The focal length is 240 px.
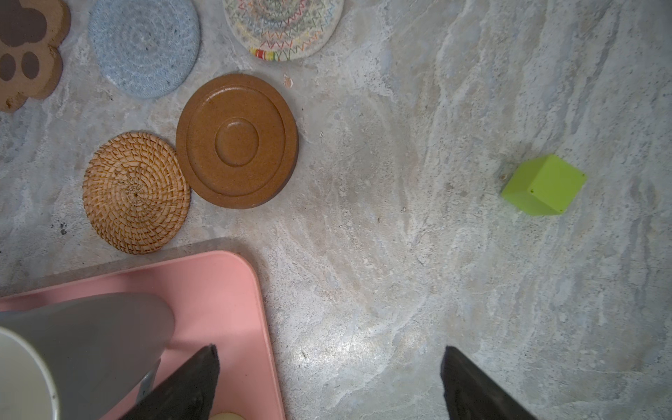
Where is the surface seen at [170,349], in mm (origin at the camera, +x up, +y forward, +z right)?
(-113, 225, -148)

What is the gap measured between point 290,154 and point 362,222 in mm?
83

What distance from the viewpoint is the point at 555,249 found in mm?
194

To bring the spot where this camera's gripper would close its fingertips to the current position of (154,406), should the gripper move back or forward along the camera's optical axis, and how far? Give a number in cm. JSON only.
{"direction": "back", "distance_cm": 3.1}

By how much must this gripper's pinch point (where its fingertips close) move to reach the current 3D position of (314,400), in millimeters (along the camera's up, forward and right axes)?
(-101, 120, -10)

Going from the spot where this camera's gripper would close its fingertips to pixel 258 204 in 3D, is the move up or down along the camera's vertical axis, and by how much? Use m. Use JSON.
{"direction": "up", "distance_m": 0.064}

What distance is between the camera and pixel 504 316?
0.199m

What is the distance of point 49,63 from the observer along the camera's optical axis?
0.752 ft

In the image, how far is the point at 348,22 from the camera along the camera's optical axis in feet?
0.672

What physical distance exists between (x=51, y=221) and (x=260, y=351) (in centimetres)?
24.7

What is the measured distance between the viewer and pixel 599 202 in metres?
0.190

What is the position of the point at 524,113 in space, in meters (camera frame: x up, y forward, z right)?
(0.083, 0.194, 0.164)

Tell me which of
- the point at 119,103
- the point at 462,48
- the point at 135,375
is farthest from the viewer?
the point at 119,103

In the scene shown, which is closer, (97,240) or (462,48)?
(462,48)

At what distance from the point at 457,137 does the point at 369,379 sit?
210mm

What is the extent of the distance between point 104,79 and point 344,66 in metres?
0.235

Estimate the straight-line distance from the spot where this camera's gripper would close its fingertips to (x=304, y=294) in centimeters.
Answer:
12.1

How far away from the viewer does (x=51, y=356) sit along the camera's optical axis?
12.7cm

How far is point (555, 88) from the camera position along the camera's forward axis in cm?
19.1

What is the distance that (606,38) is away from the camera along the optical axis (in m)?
0.187

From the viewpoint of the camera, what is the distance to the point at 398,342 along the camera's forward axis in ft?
0.680

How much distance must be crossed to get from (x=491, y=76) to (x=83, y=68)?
38.0 cm

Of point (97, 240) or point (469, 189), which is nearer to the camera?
point (469, 189)

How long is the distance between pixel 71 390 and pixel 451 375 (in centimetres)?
19.3

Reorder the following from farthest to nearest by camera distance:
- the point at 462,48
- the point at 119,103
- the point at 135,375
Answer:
the point at 119,103
the point at 462,48
the point at 135,375

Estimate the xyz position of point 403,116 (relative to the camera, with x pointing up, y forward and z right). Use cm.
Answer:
(8.4, 20.2, 6.6)

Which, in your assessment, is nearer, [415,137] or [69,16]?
[415,137]
